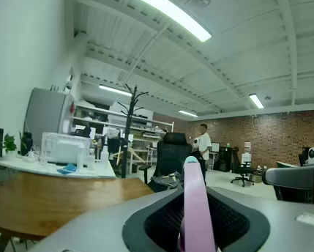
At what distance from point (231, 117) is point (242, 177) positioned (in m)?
2.582

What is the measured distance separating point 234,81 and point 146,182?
302.8 cm

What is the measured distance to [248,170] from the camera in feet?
6.937

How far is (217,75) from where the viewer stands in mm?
2120

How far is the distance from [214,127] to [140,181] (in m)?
4.588

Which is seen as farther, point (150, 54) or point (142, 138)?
point (142, 138)

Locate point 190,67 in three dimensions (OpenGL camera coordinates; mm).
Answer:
(727, 1395, -2317)

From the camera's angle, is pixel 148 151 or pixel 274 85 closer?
pixel 274 85

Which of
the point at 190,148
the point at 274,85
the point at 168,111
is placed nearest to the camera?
the point at 190,148

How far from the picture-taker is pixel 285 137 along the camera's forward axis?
2.014 metres

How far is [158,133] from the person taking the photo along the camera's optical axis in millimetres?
4689

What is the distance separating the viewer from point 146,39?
182.1cm

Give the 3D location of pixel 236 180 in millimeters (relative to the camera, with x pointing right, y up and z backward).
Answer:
(2163, -1564, -2370)

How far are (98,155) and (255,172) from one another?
4205mm

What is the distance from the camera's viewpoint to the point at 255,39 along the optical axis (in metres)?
1.029

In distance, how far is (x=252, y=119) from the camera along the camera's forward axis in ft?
10.347

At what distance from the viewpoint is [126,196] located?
0.605 meters
